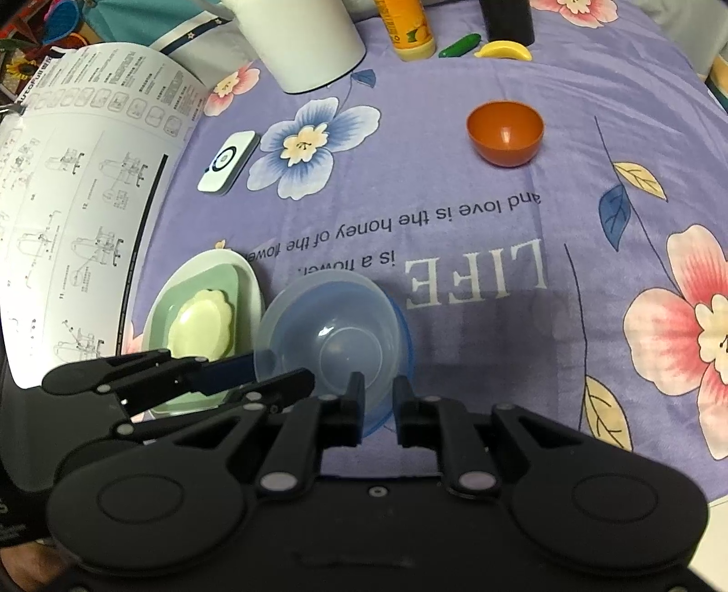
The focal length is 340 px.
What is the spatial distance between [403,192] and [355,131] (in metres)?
0.12

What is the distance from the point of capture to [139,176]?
0.42 meters

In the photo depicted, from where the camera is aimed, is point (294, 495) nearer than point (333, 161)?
Yes

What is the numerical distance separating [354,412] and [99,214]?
1.696ft

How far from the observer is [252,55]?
0.49 m

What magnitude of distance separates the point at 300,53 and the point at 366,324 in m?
0.39

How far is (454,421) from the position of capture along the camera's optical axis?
0.272ft

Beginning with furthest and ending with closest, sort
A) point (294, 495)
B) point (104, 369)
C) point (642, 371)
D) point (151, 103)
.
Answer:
1. point (151, 103)
2. point (642, 371)
3. point (104, 369)
4. point (294, 495)

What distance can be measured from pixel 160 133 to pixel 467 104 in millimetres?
503

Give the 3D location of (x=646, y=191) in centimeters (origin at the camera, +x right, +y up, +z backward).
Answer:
(22.0, 9.0, -20.0)

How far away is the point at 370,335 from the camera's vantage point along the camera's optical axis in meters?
0.18

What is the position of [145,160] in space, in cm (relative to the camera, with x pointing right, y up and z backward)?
(-38.3, 23.4, -42.9)

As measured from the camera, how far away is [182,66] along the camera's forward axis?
482 millimetres

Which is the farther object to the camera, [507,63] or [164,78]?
[164,78]

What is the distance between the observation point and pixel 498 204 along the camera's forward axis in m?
0.25

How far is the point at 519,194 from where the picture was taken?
24.0cm

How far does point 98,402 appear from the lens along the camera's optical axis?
113 millimetres
